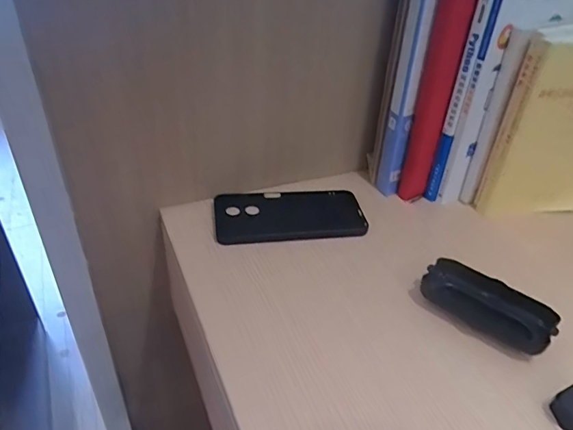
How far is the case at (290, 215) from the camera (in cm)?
51.9
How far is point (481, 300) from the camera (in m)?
0.40
